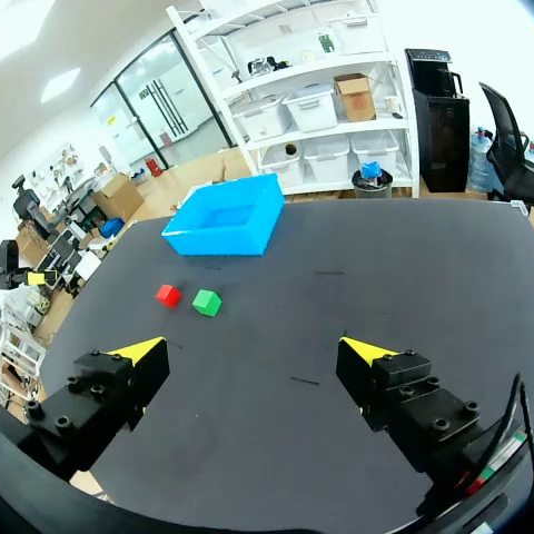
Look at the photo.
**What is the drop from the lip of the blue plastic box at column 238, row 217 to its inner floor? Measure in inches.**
Around 3 inches

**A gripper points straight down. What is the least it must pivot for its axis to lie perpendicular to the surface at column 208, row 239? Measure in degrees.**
Around 89 degrees

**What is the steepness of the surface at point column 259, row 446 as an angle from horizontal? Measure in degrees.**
Around 0 degrees

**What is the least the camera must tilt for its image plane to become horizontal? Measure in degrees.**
Around 46 degrees

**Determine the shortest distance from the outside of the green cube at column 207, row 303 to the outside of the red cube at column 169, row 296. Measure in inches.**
Around 3 inches

